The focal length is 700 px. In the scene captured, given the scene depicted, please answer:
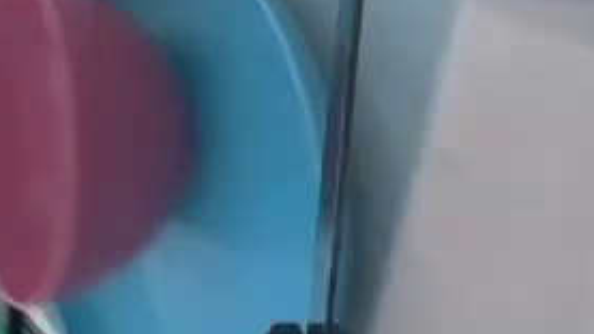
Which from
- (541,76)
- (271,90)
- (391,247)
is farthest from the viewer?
(271,90)

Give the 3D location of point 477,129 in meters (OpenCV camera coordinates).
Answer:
(0.054, -0.011, 0.220)

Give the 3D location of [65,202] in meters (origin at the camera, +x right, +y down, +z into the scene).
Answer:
(-0.087, 0.013, 0.256)

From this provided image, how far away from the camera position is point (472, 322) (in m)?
0.222

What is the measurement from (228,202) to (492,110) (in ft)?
0.451

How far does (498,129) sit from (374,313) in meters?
0.083

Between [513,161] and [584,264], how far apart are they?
0.117 feet

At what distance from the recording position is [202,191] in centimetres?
33.0

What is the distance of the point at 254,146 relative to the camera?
0.976ft

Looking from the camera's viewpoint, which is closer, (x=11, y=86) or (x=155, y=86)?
(x=155, y=86)

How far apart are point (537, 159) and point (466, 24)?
0.157ft

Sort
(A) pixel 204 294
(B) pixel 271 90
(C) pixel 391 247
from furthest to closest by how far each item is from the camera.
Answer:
(A) pixel 204 294
(B) pixel 271 90
(C) pixel 391 247

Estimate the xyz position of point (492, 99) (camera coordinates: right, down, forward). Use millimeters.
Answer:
(57, -20, 216)

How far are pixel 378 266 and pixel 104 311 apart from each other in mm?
205

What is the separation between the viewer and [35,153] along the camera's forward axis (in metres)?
0.358

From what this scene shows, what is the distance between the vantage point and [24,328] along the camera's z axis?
22.06 inches

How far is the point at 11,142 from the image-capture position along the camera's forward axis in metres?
0.357

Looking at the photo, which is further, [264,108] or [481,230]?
[264,108]

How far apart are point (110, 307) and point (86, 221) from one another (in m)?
0.150

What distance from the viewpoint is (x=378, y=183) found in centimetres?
25.3

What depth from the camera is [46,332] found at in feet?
1.696

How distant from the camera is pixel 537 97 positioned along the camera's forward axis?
205 mm

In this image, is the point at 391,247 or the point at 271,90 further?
the point at 271,90
